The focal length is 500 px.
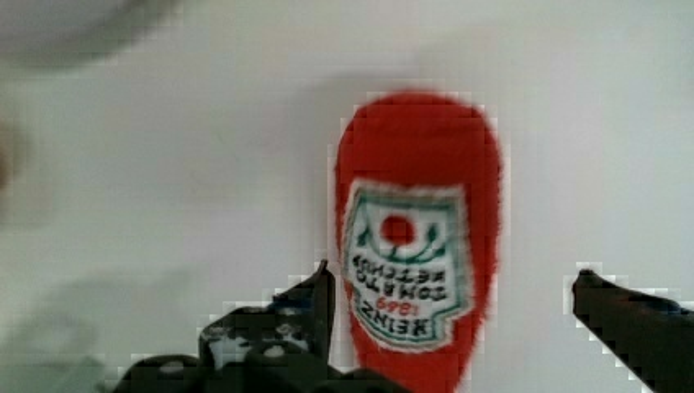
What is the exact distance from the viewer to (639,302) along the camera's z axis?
13.8cm

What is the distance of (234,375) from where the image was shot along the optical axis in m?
0.101

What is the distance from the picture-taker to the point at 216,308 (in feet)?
0.752

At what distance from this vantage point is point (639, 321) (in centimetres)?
13.4

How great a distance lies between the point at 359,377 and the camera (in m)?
0.086

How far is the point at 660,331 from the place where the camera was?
4.93 inches

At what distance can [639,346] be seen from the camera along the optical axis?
135 mm

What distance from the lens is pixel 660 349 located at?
0.411 ft
